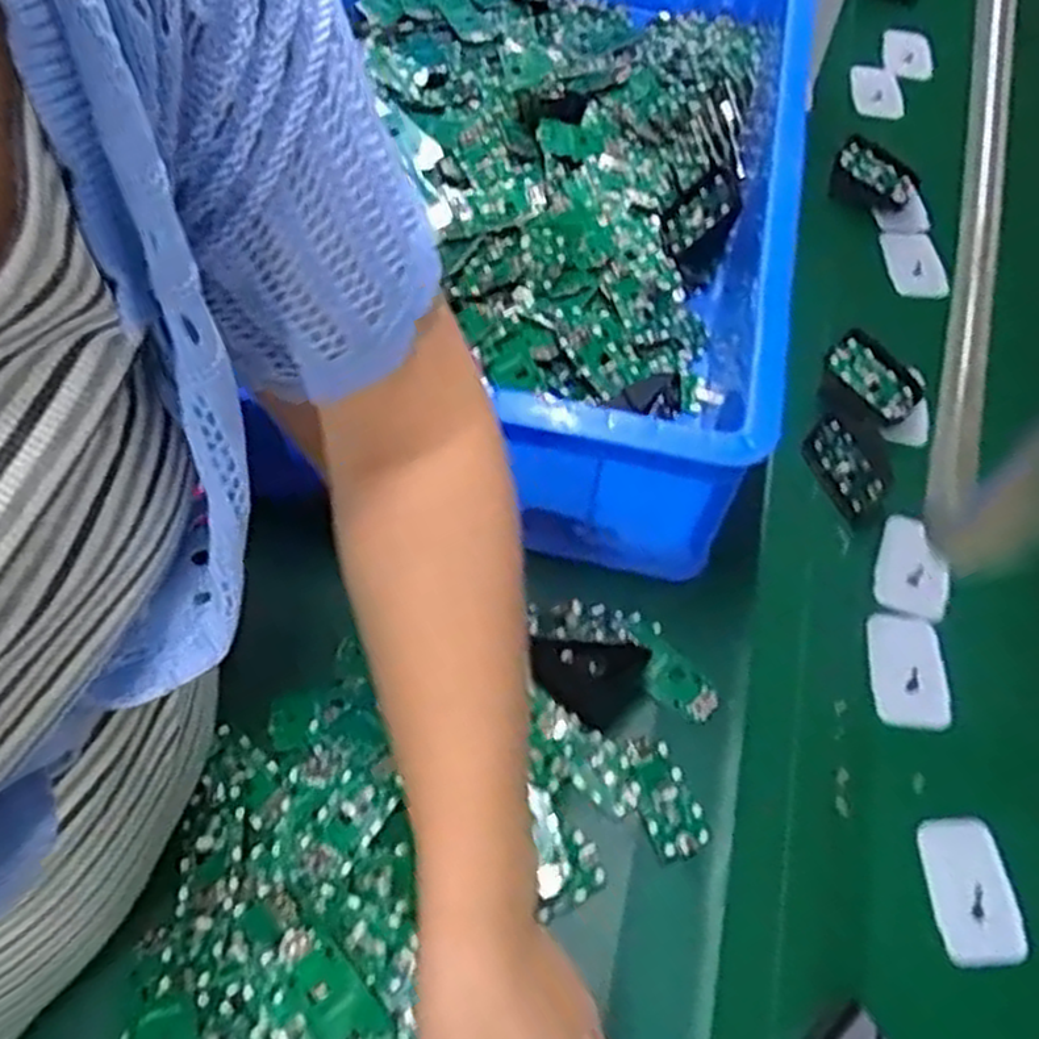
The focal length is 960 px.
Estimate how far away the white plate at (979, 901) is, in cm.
51.1
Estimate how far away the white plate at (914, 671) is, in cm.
58.1
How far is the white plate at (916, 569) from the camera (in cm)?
62.0
